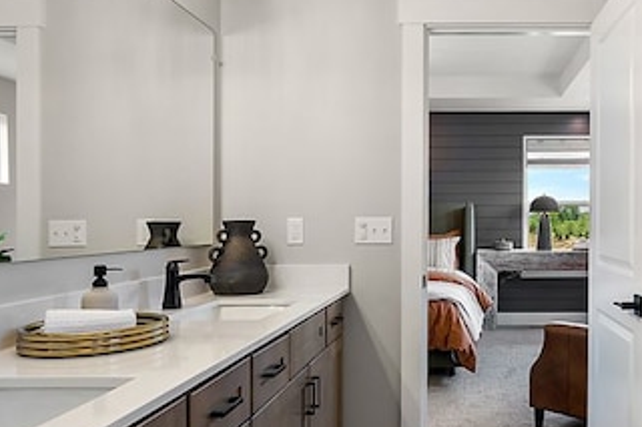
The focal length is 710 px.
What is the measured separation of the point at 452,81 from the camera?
651cm

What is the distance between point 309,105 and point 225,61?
416 mm

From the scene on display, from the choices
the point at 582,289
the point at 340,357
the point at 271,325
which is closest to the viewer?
the point at 271,325

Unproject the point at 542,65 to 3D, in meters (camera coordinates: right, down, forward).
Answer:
(1.91, -1.28, 5.91)

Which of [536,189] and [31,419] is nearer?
[31,419]

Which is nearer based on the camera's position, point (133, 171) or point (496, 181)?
point (133, 171)

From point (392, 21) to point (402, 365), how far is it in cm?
146

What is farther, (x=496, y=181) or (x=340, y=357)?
(x=496, y=181)

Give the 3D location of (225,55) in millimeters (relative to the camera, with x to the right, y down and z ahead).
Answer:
(-402, -685, 3115)

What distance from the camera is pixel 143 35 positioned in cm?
245

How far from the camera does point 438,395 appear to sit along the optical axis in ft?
14.9

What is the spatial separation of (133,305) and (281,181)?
0.92m

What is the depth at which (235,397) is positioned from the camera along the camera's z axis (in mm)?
1648

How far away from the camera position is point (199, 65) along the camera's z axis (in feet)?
9.50

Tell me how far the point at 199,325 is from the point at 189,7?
132cm

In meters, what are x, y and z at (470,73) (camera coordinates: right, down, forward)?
(1.36, -1.28, 6.32)

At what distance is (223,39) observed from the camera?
123 inches

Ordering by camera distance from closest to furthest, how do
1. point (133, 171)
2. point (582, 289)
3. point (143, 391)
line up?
point (143, 391) < point (133, 171) < point (582, 289)

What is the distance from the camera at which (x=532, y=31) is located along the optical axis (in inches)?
116

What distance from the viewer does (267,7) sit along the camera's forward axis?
3079 mm

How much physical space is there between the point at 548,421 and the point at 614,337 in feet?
5.54

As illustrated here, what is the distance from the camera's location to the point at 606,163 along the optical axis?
2.58m

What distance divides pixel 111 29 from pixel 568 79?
4.56m
